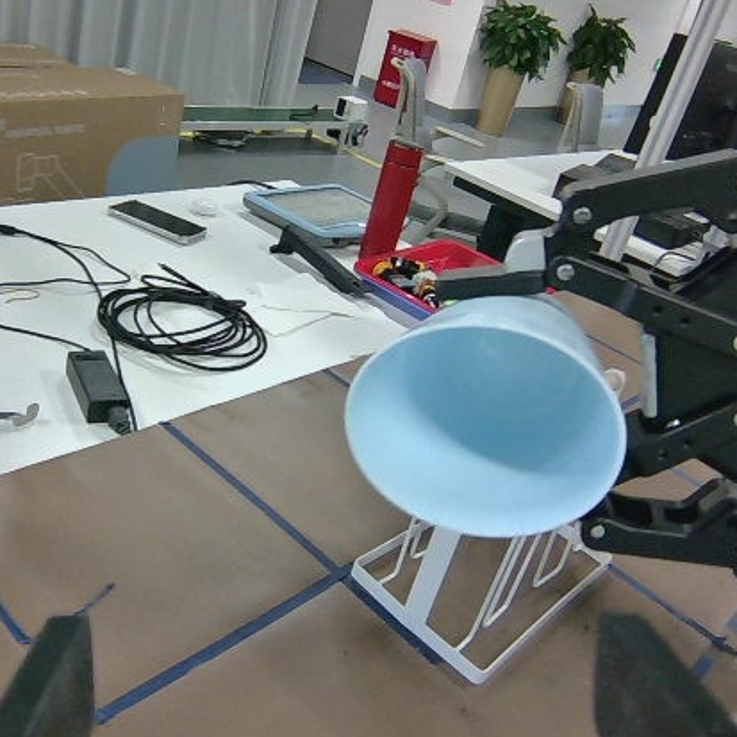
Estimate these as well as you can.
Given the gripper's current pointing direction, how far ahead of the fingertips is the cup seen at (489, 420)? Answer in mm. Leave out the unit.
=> 176
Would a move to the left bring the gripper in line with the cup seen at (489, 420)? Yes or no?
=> No
